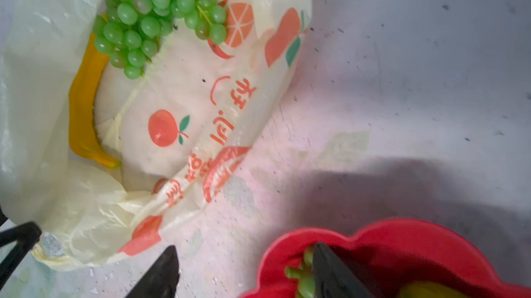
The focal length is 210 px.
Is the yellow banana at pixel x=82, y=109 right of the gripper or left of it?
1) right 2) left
2

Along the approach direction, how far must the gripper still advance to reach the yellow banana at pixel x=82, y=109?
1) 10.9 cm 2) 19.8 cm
2

